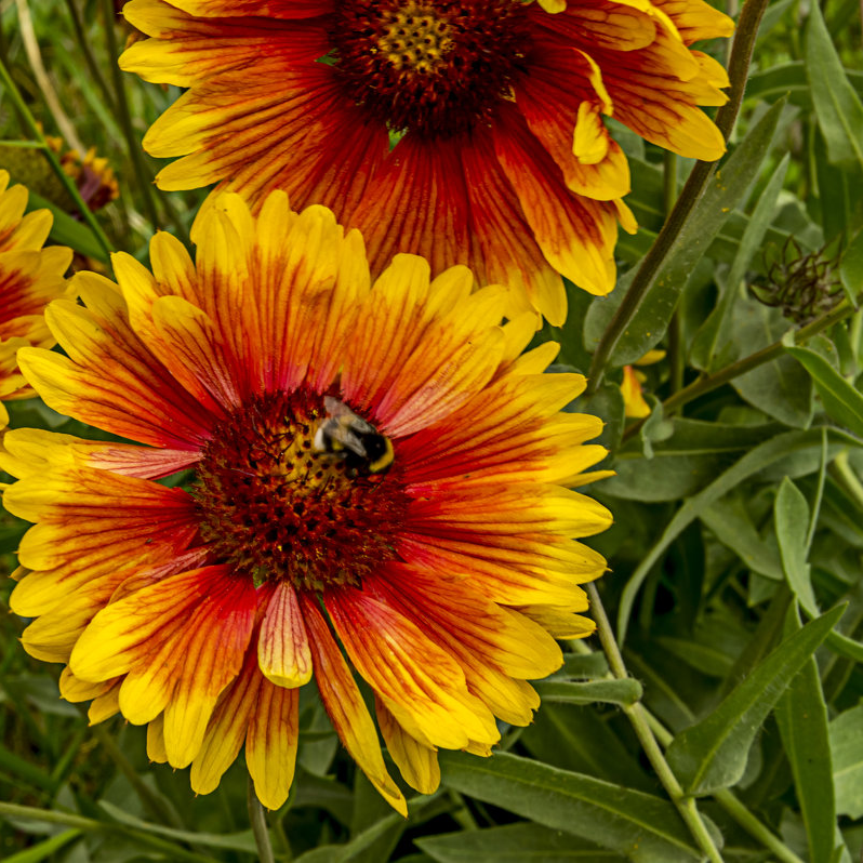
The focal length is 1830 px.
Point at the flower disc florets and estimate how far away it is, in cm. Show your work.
Pixel: (292, 499)
Edge pixels: (214, 439), (381, 563)
Size in pixels = √((381 - 214)² + (563 - 439)²) = 208 px
True size ≈ 3.0 cm
Depth = focal length × true size / size in pixels = 1830 × 3.0 / 208 = 26.4 cm
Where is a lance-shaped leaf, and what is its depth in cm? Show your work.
Pixel: (743, 714)
Edge pixels: (681, 785), (839, 606)
Size in pixels = √((839 - 681)² + (785 - 606)²) = 239 px
True size ≈ 3.6 cm
Depth = focal length × true size / size in pixels = 1830 × 3.6 / 239 = 27.6 cm
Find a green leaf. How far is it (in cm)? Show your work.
Pixel: (696, 238)
Edge pixels: (619, 364), (779, 103)
Size in pixels = √((779 - 619)² + (364 - 103)²) = 306 px
True size ≈ 4.5 cm
Depth = focal length × true size / size in pixels = 1830 × 4.5 / 306 = 26.9 cm
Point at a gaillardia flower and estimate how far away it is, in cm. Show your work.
Pixel: (299, 499)
Edge pixels: (24, 369), (589, 628)
Size in pixels = √((589 - 24)² + (628 - 369)²) = 622 px
True size ≈ 8.6 cm
Depth = focal length × true size / size in pixels = 1830 × 8.6 / 622 = 25.3 cm
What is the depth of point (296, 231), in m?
0.254
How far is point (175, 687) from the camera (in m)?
0.242
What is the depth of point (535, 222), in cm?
25.8
